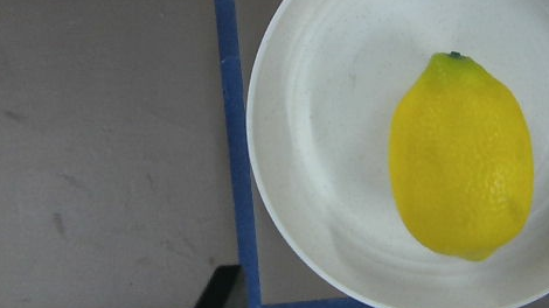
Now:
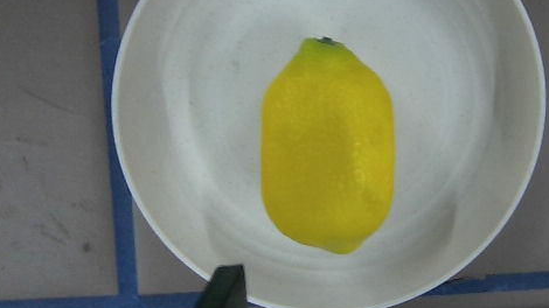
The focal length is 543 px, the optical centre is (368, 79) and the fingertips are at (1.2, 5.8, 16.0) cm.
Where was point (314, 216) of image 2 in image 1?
[461, 228]
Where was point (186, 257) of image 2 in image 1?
[319, 267]
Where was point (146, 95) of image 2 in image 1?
[273, 111]
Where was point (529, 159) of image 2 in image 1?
out of view
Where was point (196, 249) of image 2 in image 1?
[325, 259]
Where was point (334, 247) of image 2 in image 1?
[471, 256]
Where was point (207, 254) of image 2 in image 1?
[335, 264]
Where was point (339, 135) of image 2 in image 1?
[487, 150]
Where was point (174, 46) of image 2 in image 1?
[295, 62]
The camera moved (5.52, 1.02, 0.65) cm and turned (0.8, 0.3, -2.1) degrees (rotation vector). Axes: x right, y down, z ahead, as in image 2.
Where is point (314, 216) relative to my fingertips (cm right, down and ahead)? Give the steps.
Same point in image 1: (461, 228)
Lens distortion: small
With the camera's turn undone = (461, 228) rotated by (-0.8, -0.3, 2.1) degrees = (453, 239)
Disparity in x = 453 − 314 = 139 px
Pixels from centre = 453 − 368 = 85 px
Depth = (focal length × move right − pixels from centre × move ahead) ÷ disparity = (543 × 5.52 − 85 × 0.65) ÷ 139 = (2997.36 − 55.25) ÷ 139 = 2942.11 ÷ 139 = 21.2 cm
Right of the camera = (x − centre x) × depth ÷ focal length = (314 − 368) × 21.2 ÷ 543 = -2.1 cm
Down from the camera = (y − centre y) × depth ÷ focal length = (216 − 79) × 21.2 ÷ 543 = 5.3 cm
Offset = (right, down, depth) − fingertips = (-2.1, 5.3, 21.2) − (1.2, 5.8, 16.0) = (-3.3, -0.5, 5.2) cm
Would closing now pinch that exact spot? no
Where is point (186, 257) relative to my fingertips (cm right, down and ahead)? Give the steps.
Same point in image 1: (319, 267)
Lens distortion: small
With the camera's turn undone = (319, 267) rotated by (-0.8, -0.3, 2.1) degrees = (309, 274)
Disparity in x = 309 − 186 = 123 px
Pixels from centre = 309 − 368 = -59 px
Depth = (focal length × move right − pixels from centre × move ahead) ÷ disparity = (543 × 5.52 − (-59) × 0.65) ÷ 123 = (2997.36 − (-38.35)) ÷ 123 = 3035.71 ÷ 123 = 24.7 cm
Right of the camera = (x − centre x) × depth ÷ focal length = (186 − 368) × 24.7 ÷ 543 = -8.3 cm
Down from the camera = (y − centre y) × depth ÷ focal length = (257 − 79) × 24.7 ÷ 543 = 8.1 cm
Offset = (right, down, depth) − fingertips = (-8.3, 8.1, 24.7) − (1.2, 5.8, 16.0) = (-9.5, 2.3, 8.7) cm
Would closing now pinch that exact spot? no
